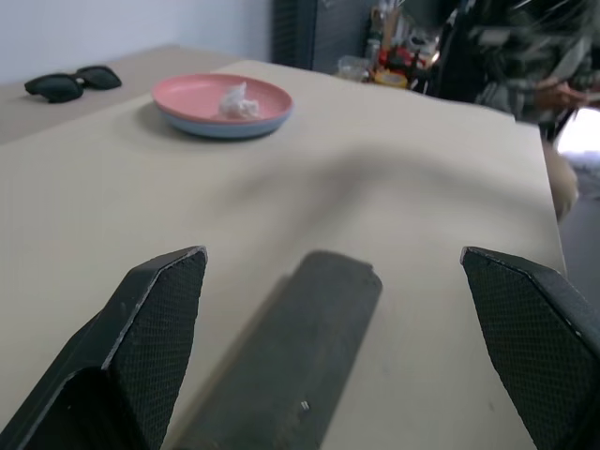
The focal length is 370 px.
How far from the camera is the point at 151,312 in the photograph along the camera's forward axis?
6.9 centimetres

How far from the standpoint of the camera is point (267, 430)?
0.160m

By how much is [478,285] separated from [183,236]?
26.2 cm

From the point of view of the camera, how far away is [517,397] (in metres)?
0.076

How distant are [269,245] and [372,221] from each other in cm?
10.6

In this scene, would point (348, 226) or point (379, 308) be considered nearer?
point (379, 308)

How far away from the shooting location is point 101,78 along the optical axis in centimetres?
59.9

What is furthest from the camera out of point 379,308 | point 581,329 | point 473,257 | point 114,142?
point 114,142

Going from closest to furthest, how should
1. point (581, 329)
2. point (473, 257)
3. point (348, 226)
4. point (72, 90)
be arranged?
point (581, 329), point (473, 257), point (348, 226), point (72, 90)

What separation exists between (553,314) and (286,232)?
10.75 inches

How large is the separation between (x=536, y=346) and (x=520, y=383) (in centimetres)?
1.0

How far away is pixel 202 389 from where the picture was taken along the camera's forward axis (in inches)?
8.26

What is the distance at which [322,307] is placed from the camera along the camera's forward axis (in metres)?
0.222

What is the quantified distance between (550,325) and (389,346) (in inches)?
7.32

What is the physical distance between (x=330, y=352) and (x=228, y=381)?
0.055 m

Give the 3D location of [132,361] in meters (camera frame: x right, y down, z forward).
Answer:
(-0.028, 0.022, 0.062)

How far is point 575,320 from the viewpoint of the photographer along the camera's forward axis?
2.45 inches

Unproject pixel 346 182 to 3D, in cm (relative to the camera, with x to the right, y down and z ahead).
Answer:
(5.1, -5.3, 41.6)

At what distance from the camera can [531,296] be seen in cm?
7.2

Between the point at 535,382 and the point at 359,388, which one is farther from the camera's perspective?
the point at 359,388

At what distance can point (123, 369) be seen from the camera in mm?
59

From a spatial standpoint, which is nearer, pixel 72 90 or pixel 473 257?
pixel 473 257

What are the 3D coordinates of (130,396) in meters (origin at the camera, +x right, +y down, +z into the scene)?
(-0.027, 0.027, 0.060)
